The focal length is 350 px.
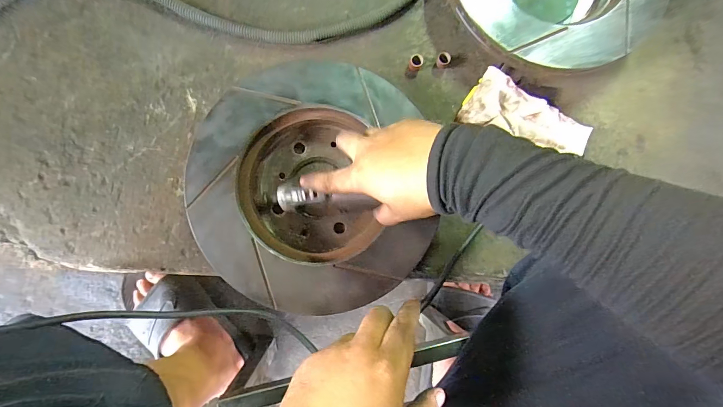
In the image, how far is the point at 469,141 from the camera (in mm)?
234

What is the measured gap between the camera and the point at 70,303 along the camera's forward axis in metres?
0.58

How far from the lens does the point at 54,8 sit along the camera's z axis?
39.0 cm

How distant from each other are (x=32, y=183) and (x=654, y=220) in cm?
53.7

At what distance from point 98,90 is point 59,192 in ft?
0.39

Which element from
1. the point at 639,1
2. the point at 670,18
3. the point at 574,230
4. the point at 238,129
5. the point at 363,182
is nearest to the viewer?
the point at 574,230

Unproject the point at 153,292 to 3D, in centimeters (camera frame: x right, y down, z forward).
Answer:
(-31.8, 13.5, 53.8)

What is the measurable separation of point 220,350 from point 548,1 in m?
0.63

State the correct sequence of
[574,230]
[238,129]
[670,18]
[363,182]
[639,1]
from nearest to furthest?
[574,230] < [363,182] < [238,129] < [639,1] < [670,18]

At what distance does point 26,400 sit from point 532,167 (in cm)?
37.3

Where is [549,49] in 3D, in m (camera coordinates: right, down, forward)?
(0.201, -0.164, 0.377)

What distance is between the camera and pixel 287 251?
364mm

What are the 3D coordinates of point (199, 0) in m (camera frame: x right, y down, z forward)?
(-0.186, -0.233, 0.406)

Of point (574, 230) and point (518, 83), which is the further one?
point (518, 83)

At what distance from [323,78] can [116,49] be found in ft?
0.80

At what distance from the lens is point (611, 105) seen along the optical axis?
1.388 ft

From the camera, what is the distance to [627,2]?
15.44 inches

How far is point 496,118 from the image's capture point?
406 millimetres

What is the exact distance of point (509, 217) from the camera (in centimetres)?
22.2

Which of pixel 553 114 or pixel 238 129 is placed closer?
pixel 238 129

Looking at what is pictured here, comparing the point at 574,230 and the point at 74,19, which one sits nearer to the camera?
the point at 574,230

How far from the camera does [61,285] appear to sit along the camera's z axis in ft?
1.90

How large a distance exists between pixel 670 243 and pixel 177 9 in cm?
48.6
